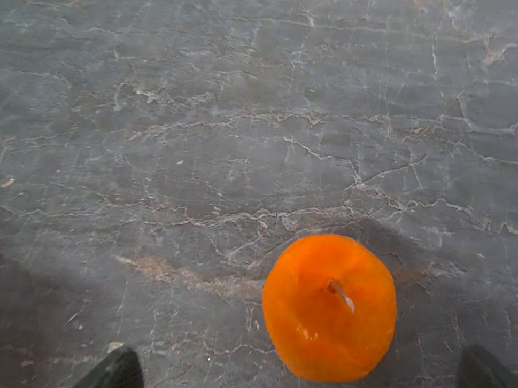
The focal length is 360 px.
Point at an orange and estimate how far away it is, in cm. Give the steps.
Pixel: (327, 296)
Opposite edges: (263, 308), (395, 308)
Size in the image = 395 − 263 = 132 px
Real size ≈ 5.6 cm
Depth = focal length × real size / size in the image = 360 × 5.6 / 132 = 15.3 cm
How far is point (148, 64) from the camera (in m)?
0.29
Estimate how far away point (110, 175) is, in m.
0.24
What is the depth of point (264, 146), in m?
0.24
